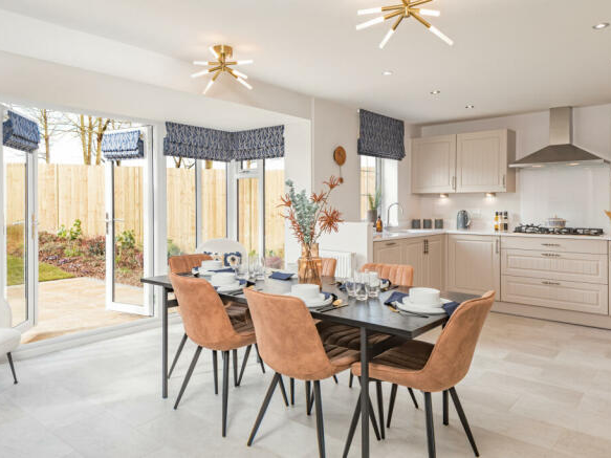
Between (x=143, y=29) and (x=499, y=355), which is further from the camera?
(x=499, y=355)

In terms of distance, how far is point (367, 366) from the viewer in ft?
6.46

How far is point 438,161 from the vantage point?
592 cm

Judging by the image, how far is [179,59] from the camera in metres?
3.58

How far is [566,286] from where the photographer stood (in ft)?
15.4

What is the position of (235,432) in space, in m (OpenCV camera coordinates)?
(-0.37, 1.07, 2.42)

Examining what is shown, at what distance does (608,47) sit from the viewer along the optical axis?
3.26 m

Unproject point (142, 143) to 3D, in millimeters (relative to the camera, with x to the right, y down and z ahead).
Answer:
(-1649, -867, 4637)

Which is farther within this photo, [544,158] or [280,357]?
[544,158]

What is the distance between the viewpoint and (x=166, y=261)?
4.71 meters

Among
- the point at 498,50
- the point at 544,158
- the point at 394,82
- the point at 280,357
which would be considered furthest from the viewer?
the point at 544,158

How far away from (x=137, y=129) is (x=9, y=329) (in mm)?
2337

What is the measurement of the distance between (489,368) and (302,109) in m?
2.91

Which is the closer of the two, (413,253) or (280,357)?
(280,357)

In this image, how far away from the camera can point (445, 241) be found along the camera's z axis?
18.4ft

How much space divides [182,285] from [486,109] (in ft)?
14.1

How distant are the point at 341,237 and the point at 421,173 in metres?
2.13

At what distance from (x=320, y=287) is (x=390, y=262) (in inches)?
95.9

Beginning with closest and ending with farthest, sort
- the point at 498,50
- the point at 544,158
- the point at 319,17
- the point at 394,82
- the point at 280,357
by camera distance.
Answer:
the point at 280,357 → the point at 319,17 → the point at 498,50 → the point at 394,82 → the point at 544,158

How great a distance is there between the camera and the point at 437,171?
5938 mm

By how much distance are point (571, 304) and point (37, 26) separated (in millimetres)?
5176

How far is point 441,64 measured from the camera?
3.67 meters

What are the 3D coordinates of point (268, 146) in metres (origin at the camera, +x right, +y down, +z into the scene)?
(-0.41, -0.92, 5.09)
